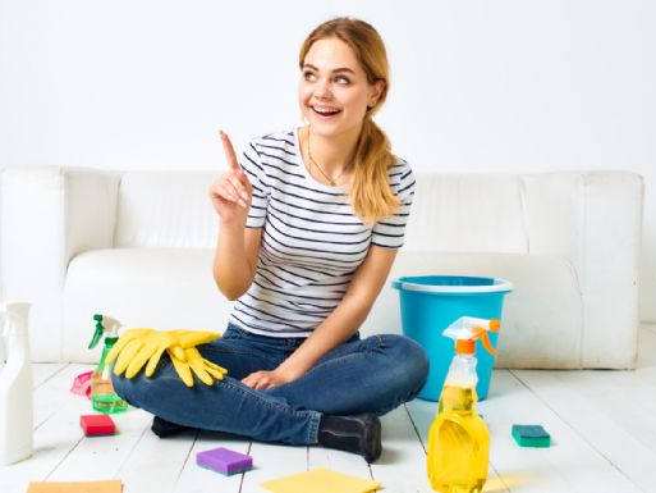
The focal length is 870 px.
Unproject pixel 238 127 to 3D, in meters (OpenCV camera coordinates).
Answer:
(-0.33, -0.44, 3.25)

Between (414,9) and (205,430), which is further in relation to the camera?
(414,9)

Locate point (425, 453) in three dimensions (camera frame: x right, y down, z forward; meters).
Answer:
(0.19, 0.40, 1.67)

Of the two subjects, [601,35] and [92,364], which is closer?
[92,364]

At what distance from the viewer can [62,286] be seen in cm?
245

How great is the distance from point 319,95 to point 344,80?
6 centimetres

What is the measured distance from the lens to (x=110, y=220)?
2.81 meters

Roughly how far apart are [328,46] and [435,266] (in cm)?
92

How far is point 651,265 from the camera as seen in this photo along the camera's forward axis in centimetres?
339

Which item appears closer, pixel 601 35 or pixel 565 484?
pixel 565 484

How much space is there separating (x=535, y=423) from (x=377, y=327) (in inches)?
25.5

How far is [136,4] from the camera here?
3222 mm

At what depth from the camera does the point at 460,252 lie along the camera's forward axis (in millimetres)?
2566

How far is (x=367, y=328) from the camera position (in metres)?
2.47

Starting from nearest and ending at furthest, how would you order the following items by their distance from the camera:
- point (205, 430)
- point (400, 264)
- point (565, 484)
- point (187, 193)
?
point (565, 484)
point (205, 430)
point (400, 264)
point (187, 193)

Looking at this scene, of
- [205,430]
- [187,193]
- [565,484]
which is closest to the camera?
[565,484]

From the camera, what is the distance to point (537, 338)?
97.6 inches

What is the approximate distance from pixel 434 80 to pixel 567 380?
4.44 feet

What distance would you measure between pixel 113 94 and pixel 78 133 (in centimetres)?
20

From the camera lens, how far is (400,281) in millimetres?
2197

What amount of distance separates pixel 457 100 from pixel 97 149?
1358 mm

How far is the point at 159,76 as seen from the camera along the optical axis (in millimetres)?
3243

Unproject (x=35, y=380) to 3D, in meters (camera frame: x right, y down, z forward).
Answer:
(-0.75, 0.34, 2.22)
